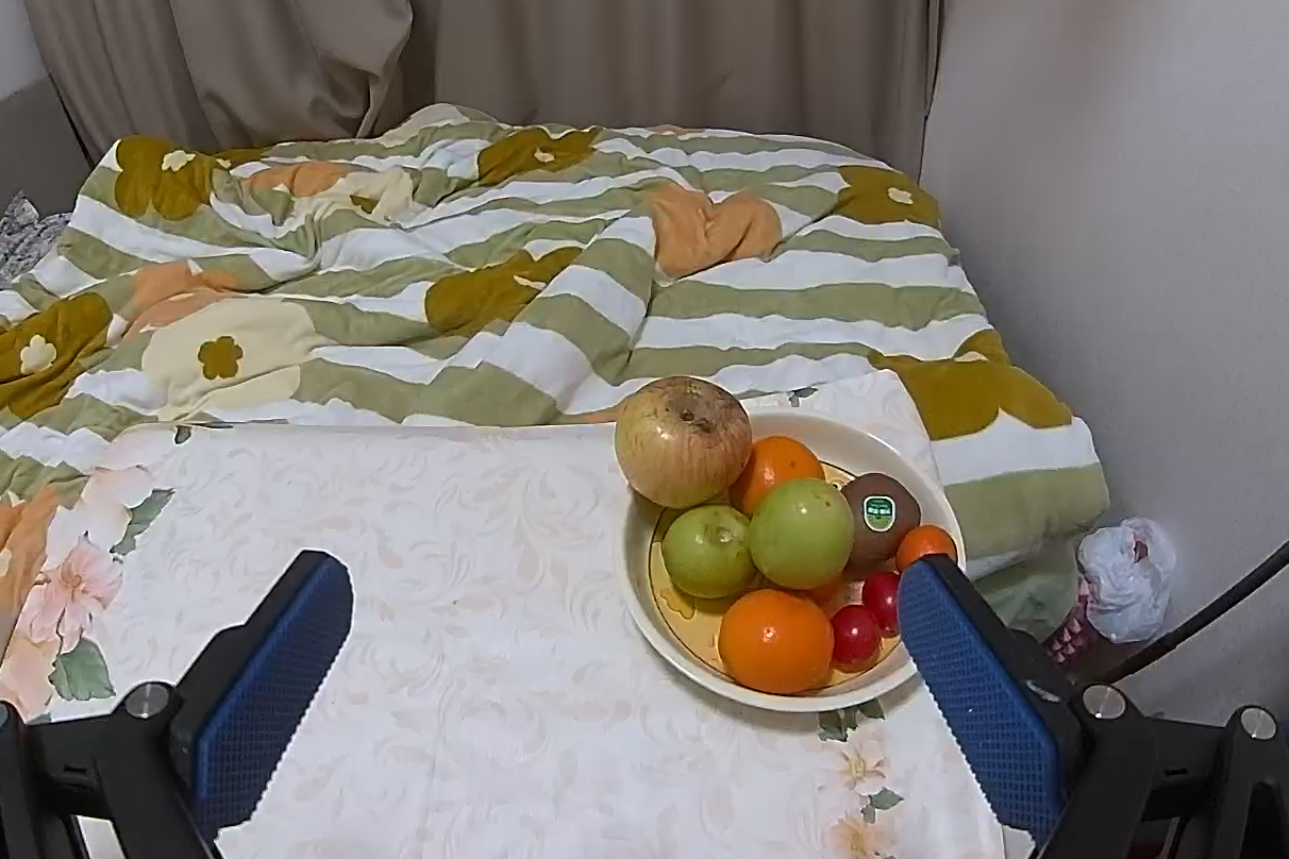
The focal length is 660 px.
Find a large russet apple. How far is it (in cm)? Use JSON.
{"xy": [683, 442], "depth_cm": 32.5}
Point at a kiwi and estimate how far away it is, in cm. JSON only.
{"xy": [879, 507], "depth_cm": 33.7}
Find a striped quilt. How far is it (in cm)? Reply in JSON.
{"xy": [459, 288], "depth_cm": 83.8}
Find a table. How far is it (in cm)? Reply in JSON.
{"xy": [509, 714], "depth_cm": 30.5}
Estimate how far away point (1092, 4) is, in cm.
62.3
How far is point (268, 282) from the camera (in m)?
0.916
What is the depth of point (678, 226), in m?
0.930
